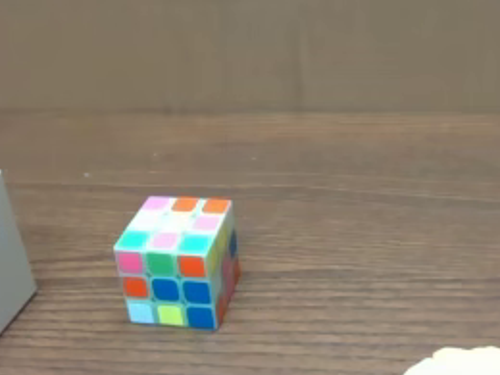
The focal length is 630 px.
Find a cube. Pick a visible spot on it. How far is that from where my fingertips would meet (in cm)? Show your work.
Where the fingertips would meet: pixel (269, 357), depth ≈ 9.5 cm
Cube: pixel (175, 247), depth ≈ 35.0 cm
Forward = object depth − fingertip depth = 35.0 − 9.5 = 25.5 cm
Right of the fingertips ≈ -5.3 cm
Down from the fingertips ≈ 3.2 cm
Distance = √(forward² + right² + down²) = √(25.5² + (-5.3)² + 3.2²) = 26.2 cm
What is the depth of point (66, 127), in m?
0.65
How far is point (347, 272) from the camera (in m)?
0.41
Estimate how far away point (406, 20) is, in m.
0.58
